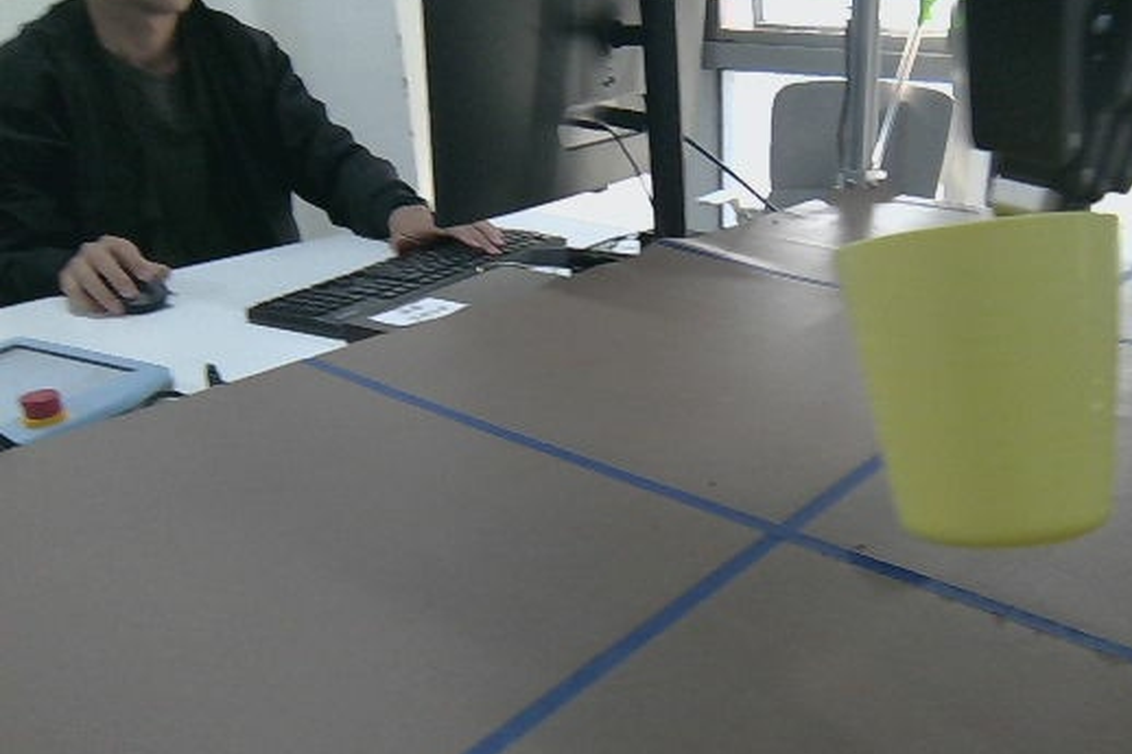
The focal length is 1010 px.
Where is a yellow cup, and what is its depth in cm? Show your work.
Location: (984, 320)
Edges: (868, 395), (1116, 371)
Apparent size = sqrt((1116 - 868)^2 + (395 - 371)^2) = 249 px
Real size ≈ 7.0 cm
Depth = focal length * real size / apparent size = 1010 * 7.0 / 249 = 28.4 cm
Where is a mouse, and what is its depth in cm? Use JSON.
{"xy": [154, 293], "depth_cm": 97.4}
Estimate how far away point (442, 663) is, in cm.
38.2
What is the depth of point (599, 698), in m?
0.37
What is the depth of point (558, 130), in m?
0.91
